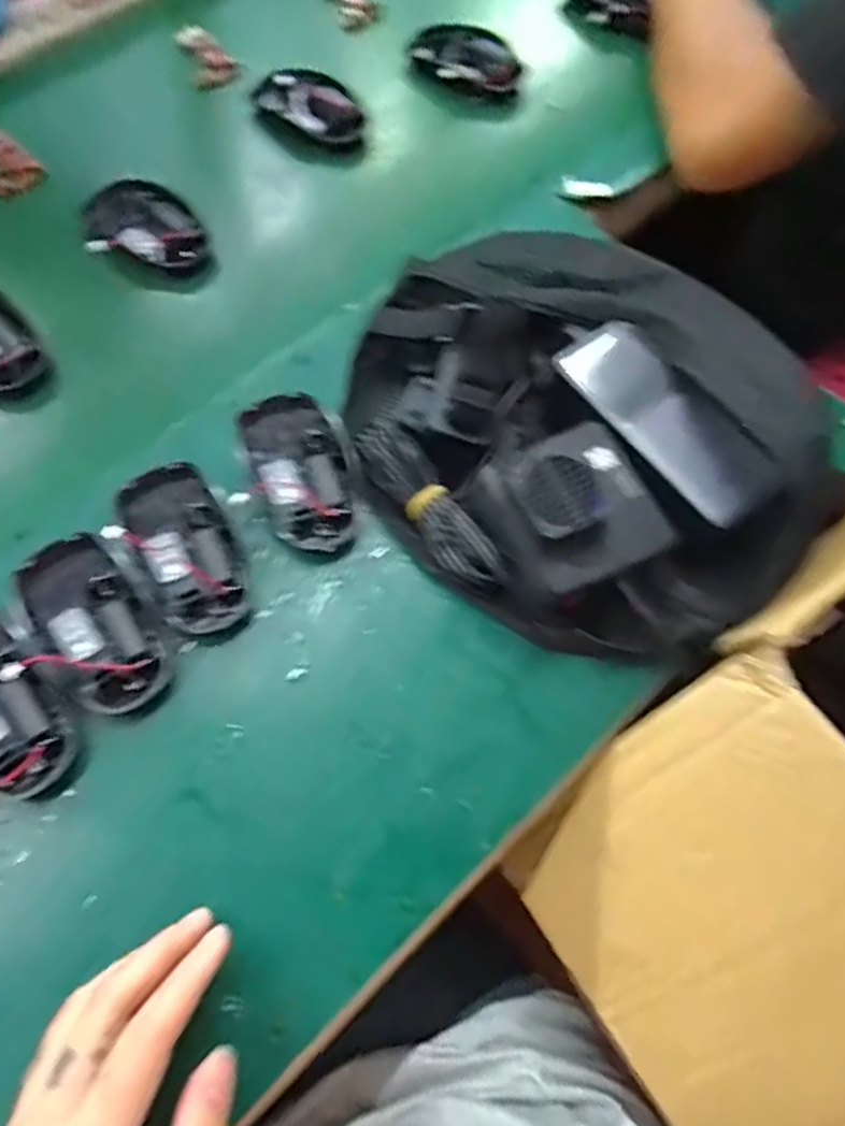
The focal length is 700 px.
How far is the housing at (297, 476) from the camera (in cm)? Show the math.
Edge pixels: (278, 394), (329, 560)
Actual span ≈ 10.1 cm
Span in pixels = √((329 - 278)² + (560 - 394)²) = 174 px
Depth = focal length × actual span / span in pixels = 700 × 10.1 / 174 = 40.6 cm
